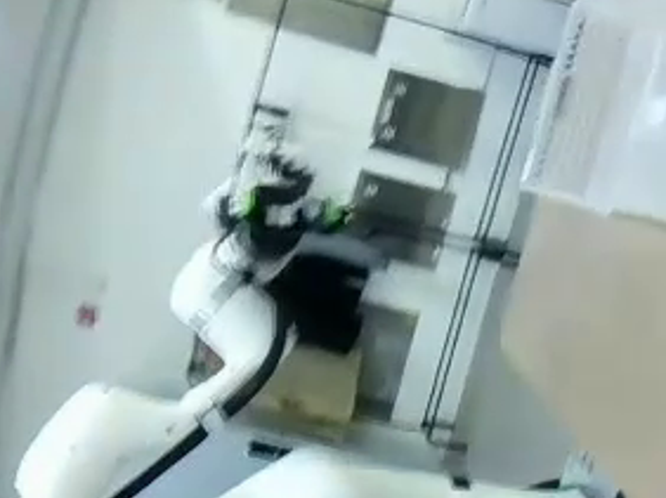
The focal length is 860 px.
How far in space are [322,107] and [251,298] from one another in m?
3.160

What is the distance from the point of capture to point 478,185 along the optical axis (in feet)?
13.742

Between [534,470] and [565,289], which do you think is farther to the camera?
[534,470]

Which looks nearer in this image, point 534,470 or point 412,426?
point 534,470

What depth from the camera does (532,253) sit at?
1.038 meters

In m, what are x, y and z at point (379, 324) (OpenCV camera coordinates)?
(0.225, 0.374, 4.262)

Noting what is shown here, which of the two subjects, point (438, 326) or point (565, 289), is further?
point (438, 326)

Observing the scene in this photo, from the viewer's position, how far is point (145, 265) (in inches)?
169.19

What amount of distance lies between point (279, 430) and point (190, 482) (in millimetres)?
540

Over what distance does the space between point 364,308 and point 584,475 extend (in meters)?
3.229

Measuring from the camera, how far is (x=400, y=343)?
14.018 ft

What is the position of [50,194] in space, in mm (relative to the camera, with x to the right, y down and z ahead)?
(-1456, -283, 4265)

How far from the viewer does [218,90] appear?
4.207 metres

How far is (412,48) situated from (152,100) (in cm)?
131.0

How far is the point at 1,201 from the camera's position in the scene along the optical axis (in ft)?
13.078

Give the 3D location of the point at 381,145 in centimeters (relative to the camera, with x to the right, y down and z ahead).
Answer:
(22.9, -50.6, 418.3)

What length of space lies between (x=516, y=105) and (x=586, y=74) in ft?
11.048

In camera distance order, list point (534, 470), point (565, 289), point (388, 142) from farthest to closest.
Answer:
point (388, 142), point (534, 470), point (565, 289)

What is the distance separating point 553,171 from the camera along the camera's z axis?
2.926 ft

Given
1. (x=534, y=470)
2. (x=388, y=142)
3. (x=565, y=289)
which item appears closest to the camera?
(x=565, y=289)

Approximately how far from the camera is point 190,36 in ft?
13.722

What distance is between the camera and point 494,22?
13.160 feet

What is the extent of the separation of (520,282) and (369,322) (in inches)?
126.19
